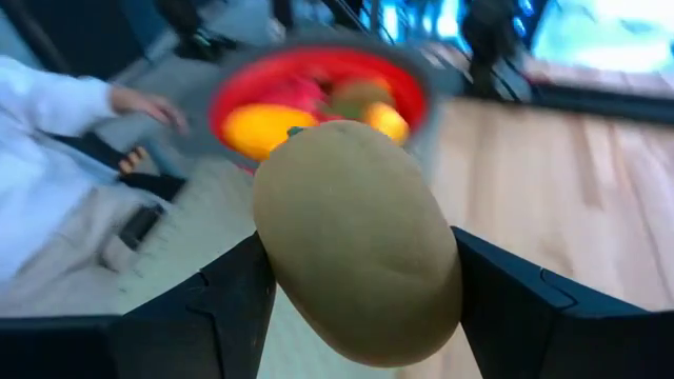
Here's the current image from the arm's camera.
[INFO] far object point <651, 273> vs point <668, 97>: point <668, 97>
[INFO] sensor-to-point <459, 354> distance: 34.4 centimetres
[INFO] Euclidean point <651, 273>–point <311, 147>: 48.9 centimetres
